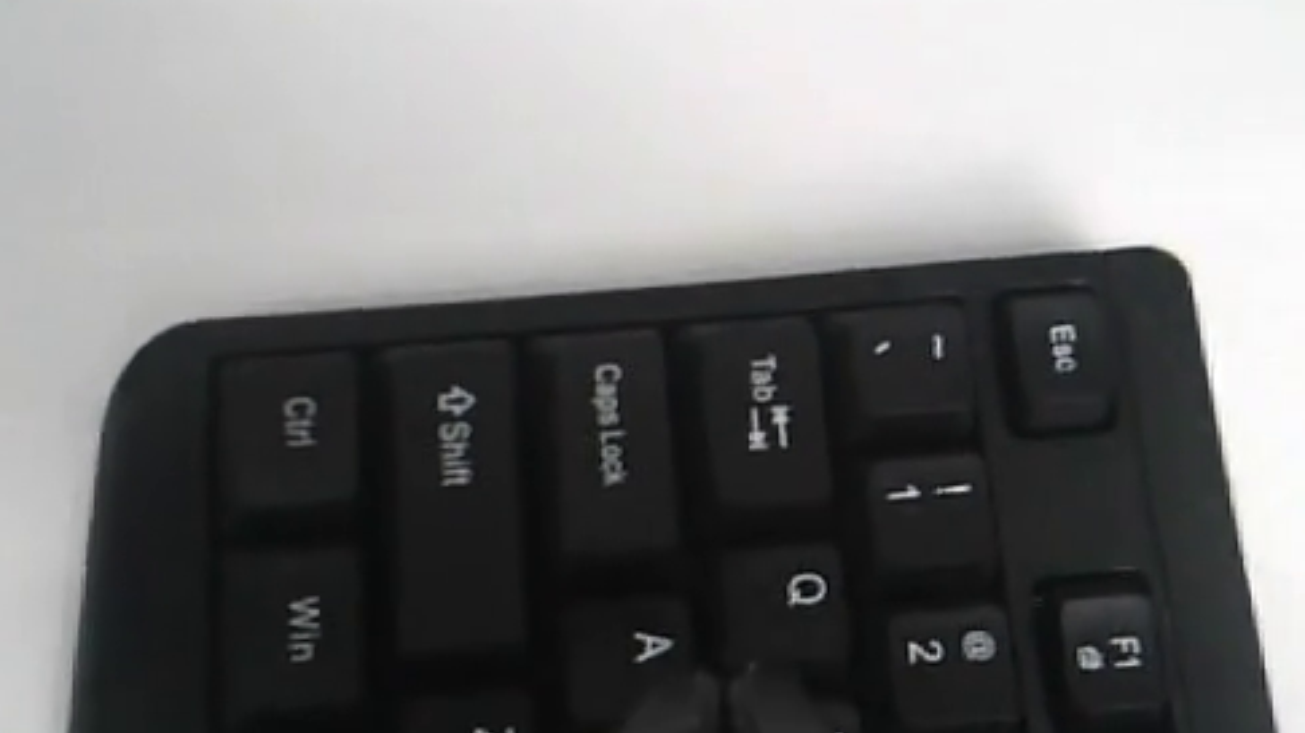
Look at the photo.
Prompt: In the real world, how wide is the key at (452, 390) (centimetres)?
Response: 1.5 centimetres.

Prompt: Looking at this photo, what's the depth of the key at (452, 390) (centimetres)?
Response: 16.1 centimetres.

Prompt: How long is the key at (452, 390) physically (centimetres)?
Response: 3.8 centimetres.

